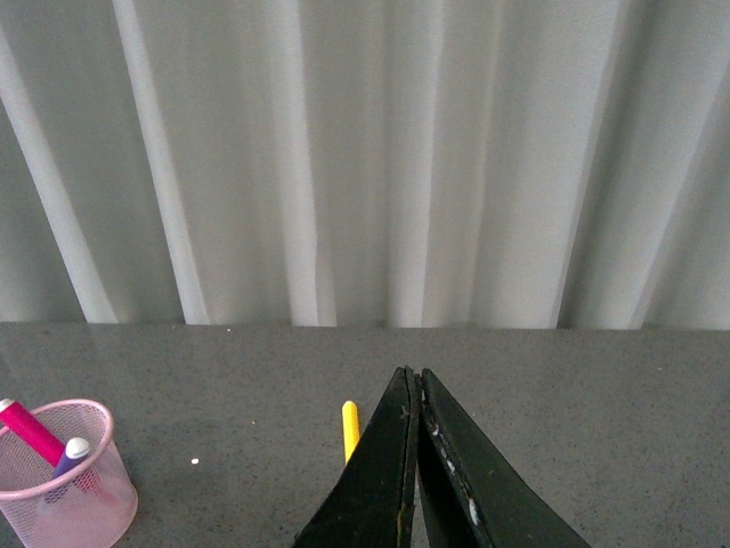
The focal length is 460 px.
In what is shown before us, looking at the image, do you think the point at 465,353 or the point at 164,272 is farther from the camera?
the point at 164,272

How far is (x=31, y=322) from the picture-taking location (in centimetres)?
65.4

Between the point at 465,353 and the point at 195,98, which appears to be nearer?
the point at 195,98

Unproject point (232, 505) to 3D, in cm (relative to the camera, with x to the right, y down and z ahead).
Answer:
(-11.7, 19.7, 39.5)

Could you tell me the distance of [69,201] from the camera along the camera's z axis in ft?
1.782

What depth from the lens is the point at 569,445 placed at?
449 millimetres

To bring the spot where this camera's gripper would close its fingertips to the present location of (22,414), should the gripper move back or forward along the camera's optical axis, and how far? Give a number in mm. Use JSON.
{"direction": "forward", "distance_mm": 247}

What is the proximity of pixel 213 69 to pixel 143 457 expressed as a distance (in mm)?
415

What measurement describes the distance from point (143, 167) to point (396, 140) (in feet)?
1.081

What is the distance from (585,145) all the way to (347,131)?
10.71 inches

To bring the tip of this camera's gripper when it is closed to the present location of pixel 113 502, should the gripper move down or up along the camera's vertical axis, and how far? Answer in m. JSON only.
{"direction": "down", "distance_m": 0.156}

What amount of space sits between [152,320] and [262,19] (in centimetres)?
46.1

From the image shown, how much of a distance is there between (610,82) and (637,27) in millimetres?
54

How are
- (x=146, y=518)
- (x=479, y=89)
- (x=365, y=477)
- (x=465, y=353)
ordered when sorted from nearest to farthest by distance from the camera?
(x=365, y=477) < (x=146, y=518) < (x=479, y=89) < (x=465, y=353)

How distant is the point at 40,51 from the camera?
0.475m

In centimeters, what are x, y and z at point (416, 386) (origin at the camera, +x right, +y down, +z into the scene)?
(1.0, 2.1, 9.1)

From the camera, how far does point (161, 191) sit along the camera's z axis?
0.537 meters

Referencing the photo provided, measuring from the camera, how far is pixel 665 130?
1.653ft

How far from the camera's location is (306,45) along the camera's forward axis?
463 millimetres

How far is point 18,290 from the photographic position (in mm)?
642

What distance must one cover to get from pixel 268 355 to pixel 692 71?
0.574 meters

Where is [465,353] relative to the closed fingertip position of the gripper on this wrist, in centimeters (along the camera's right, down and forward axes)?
(12.2, 7.3, 48.8)

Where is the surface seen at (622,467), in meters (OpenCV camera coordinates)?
(0.243, 0.178, 0.425)

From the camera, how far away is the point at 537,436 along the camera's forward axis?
461 millimetres

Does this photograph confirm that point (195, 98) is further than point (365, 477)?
Yes

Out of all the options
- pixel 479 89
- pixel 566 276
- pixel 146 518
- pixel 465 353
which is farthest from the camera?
pixel 566 276

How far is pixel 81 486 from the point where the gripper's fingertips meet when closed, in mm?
337
